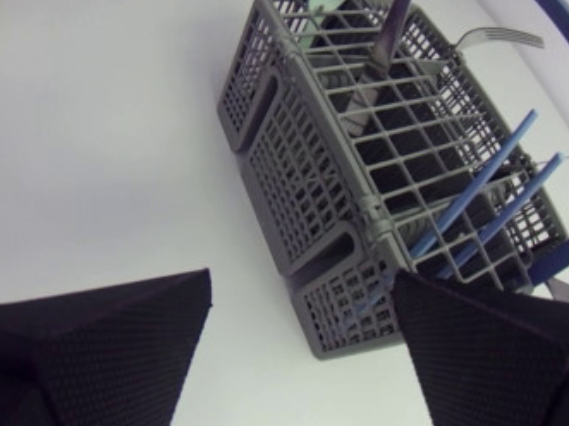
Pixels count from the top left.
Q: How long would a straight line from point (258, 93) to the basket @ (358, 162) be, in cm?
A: roughly 9.7 cm
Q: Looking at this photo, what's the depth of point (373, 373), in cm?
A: roughly 25.4 cm
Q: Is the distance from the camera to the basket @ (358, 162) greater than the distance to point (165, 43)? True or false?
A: false
